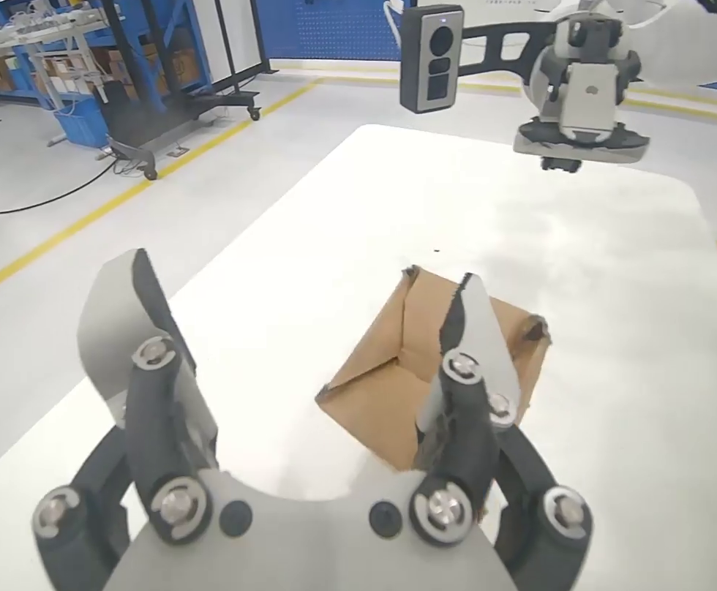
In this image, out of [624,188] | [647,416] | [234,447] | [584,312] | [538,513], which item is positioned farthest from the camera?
[624,188]

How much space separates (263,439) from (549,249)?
0.409m

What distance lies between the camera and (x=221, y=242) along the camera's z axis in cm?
143.2

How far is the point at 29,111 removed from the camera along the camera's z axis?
117.73 inches

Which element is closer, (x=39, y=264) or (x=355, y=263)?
(x=355, y=263)

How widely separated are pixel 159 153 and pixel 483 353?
100.81 inches

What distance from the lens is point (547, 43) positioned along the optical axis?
9.88 inches

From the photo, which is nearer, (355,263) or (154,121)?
(355,263)

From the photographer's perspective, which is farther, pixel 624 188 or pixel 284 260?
pixel 624 188

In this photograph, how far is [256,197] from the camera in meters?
1.672

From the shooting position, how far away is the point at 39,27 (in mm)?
1602

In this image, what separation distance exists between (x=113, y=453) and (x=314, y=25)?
3.685 m

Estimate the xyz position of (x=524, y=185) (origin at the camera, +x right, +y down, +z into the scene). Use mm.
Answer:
(265, -176, 575)

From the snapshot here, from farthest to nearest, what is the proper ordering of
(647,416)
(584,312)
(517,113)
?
1. (517,113)
2. (584,312)
3. (647,416)

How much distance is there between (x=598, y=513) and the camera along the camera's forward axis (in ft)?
0.886

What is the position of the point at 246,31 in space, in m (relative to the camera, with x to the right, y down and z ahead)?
(-1.016, -2.456, 2.938)

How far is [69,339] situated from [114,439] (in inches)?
54.73

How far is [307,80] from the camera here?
306.6cm

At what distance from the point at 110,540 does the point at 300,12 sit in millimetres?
3757

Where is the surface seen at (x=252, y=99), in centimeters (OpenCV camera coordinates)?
(-75.8, -141.6, 234.9)

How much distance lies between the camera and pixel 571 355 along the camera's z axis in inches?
14.25

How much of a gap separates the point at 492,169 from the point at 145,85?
2.327 m

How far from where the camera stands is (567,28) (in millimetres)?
195
